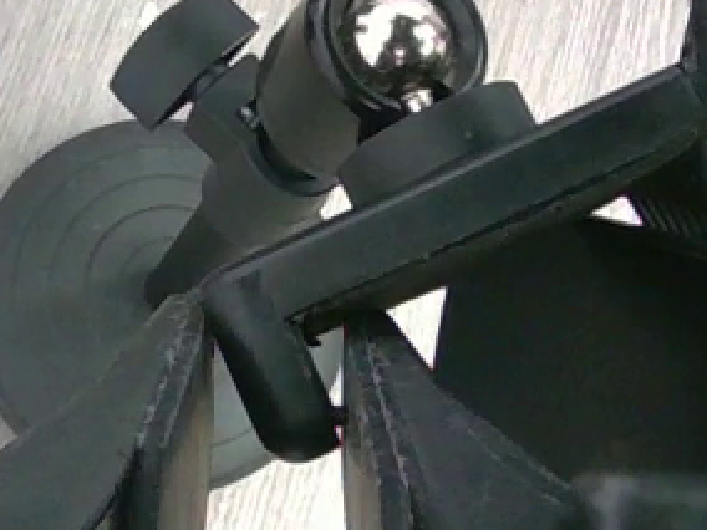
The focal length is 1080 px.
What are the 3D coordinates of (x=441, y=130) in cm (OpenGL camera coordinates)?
(1.1, 1.7, -13.6)

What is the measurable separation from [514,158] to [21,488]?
7.2cm

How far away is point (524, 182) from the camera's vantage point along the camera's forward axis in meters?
0.129

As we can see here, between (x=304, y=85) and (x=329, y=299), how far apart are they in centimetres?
3.8

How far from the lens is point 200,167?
331 millimetres

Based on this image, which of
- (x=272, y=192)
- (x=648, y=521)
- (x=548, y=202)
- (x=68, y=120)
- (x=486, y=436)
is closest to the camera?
(x=648, y=521)

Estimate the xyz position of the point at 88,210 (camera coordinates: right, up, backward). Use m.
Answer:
(-0.079, 0.017, -0.317)

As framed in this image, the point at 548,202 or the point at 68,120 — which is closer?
the point at 548,202

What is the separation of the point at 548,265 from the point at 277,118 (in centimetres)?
5.1

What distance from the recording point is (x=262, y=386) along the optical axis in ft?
0.411

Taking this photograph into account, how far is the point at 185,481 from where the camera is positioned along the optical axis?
0.279 feet

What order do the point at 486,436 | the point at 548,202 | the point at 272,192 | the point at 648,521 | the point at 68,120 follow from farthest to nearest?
the point at 68,120
the point at 272,192
the point at 548,202
the point at 486,436
the point at 648,521

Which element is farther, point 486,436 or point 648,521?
point 486,436

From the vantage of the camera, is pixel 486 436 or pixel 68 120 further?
pixel 68 120

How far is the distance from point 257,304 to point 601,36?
0.313m

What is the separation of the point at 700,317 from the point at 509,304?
23mm

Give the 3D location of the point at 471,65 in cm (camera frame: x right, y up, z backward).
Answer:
(1.6, 2.7, -14.6)

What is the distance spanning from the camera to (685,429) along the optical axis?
126 mm

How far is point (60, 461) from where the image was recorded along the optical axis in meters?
0.088

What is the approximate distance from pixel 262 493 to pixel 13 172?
0.125m

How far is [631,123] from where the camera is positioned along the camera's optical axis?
0.424ft

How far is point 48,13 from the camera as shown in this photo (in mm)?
330

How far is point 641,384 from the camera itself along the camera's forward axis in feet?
0.427
